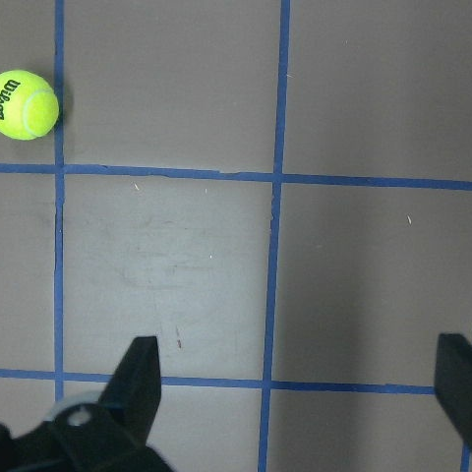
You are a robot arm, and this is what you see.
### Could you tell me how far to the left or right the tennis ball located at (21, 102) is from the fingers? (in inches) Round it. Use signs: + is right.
-10

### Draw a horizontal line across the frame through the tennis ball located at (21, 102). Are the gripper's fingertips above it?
no

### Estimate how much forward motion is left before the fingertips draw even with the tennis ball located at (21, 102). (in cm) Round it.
30

